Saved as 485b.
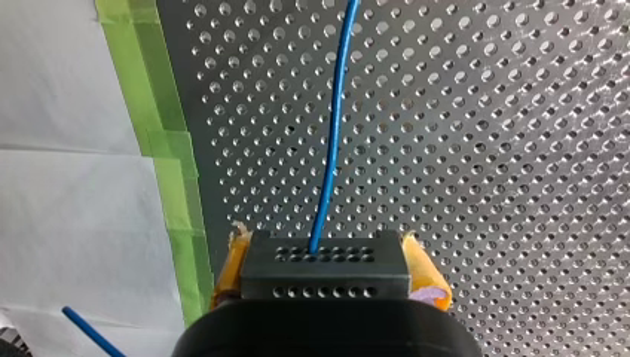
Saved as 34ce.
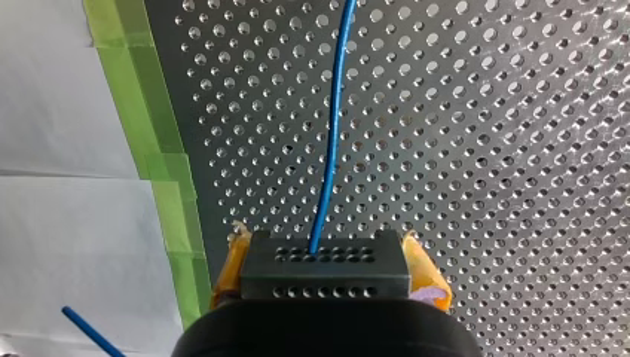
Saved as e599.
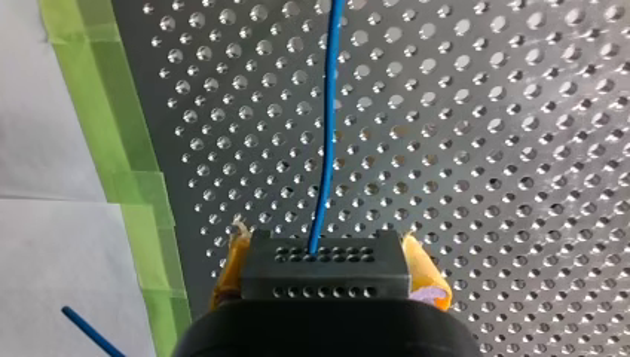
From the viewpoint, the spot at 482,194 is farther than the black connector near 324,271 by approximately 19 cm.
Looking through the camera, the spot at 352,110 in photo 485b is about 37 cm away.
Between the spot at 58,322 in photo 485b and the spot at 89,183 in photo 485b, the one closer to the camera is the spot at 89,183 in photo 485b.
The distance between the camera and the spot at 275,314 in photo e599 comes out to 9 cm.
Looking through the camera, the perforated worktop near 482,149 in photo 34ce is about 36 cm away.
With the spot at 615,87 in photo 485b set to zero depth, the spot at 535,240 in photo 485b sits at 7 cm.
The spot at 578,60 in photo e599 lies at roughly 26 cm from the camera.
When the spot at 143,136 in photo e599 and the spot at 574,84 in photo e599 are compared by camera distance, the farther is the spot at 143,136 in photo e599.
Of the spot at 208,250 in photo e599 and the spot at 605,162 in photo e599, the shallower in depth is the spot at 605,162 in photo e599.
